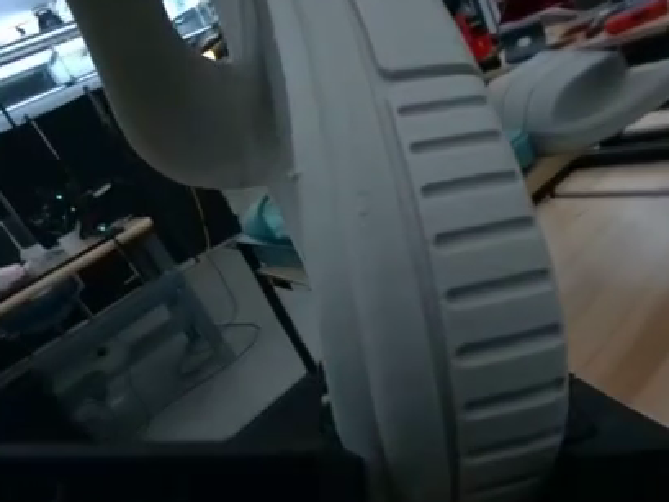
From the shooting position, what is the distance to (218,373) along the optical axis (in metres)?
2.878

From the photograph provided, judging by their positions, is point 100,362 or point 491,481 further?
point 100,362

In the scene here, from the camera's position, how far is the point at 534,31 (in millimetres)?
2209

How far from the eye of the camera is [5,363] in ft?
8.449

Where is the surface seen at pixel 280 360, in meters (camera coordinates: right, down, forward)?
(-0.267, 0.551, 2.695)

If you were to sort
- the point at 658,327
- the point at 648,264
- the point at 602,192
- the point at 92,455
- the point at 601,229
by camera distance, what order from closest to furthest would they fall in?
the point at 92,455, the point at 658,327, the point at 648,264, the point at 601,229, the point at 602,192

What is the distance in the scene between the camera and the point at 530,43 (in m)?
2.234

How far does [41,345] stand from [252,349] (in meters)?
1.022

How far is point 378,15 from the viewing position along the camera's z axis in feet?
0.198

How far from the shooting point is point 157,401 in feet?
9.101

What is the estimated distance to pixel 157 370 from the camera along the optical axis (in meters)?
2.839

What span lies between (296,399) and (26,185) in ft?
11.354

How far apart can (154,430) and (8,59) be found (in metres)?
2.529

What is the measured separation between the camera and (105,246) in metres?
2.526

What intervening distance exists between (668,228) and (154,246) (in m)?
2.664

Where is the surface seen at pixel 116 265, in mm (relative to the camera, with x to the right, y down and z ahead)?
(-1128, 77, 2847)

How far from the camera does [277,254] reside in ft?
1.446

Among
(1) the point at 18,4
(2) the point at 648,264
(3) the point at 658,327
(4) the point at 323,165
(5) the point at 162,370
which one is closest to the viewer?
(4) the point at 323,165

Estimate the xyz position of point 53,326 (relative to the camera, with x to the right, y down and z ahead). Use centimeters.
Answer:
(-138.8, 37.3, 272.1)

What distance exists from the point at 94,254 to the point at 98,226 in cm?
49.7

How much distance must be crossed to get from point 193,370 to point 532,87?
107.39 inches

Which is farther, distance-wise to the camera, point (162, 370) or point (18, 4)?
point (18, 4)

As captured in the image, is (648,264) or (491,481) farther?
(648,264)
